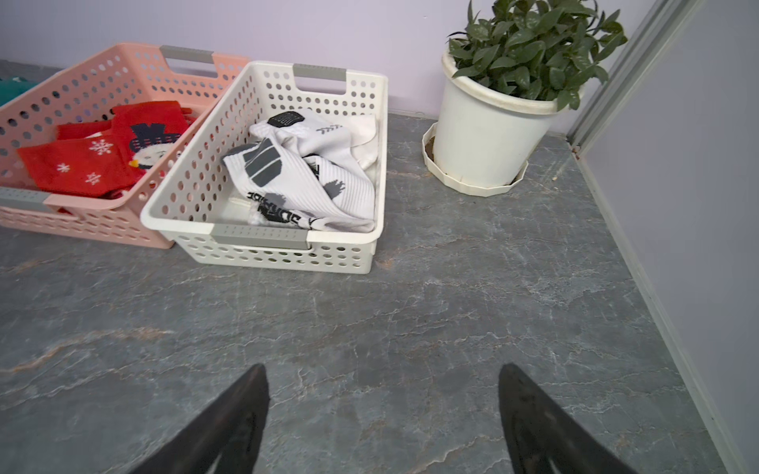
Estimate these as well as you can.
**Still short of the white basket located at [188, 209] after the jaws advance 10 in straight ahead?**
No.

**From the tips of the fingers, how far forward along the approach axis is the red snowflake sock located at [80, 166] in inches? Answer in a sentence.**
Counting only the direction the gripper points, the red snowflake sock located at [80, 166] is ahead of the jaw tips by 9.6 in.

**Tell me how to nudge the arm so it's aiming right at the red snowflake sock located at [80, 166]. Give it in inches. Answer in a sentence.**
Aiming the tool tip at the red snowflake sock located at [80, 166] without moving forward requires 14.0 in left and 0.4 in up.

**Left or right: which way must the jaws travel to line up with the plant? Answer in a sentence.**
Horizontally, the plant is offset from the gripper to the right.

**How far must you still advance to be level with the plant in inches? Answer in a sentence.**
For the fingertips to be even with the plant, the arm must advance 9.7 in.

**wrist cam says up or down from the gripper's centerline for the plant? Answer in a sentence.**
Pointing the TCP at the plant means moving it in the image up.

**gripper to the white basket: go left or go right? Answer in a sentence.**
Relative to the gripper, the white basket is on the left.

